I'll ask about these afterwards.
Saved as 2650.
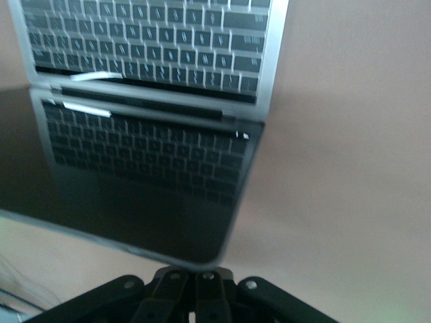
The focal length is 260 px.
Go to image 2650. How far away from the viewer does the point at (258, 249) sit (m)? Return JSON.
{"answer_m": 0.362}
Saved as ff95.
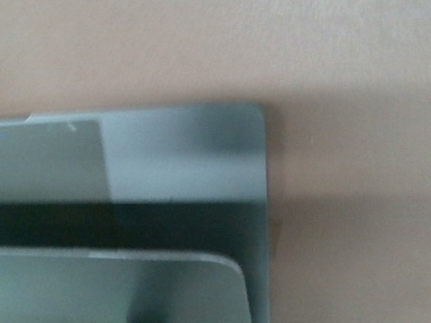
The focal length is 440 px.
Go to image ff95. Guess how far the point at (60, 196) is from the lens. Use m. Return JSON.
{"answer_m": 0.238}
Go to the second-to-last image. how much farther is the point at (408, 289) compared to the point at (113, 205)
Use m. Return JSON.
{"answer_m": 0.190}
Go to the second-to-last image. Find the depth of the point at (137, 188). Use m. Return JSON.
{"answer_m": 0.158}
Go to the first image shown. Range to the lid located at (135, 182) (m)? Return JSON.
{"answer_m": 0.164}
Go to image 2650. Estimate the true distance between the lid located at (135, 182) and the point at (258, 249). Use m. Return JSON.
{"answer_m": 0.250}
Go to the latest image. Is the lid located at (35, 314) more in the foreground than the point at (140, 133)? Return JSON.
{"answer": true}
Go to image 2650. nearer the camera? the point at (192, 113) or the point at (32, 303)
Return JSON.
{"answer": "point at (192, 113)"}
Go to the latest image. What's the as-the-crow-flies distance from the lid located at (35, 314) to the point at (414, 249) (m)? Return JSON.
{"answer_m": 0.180}
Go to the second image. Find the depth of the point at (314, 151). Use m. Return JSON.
{"answer_m": 0.220}
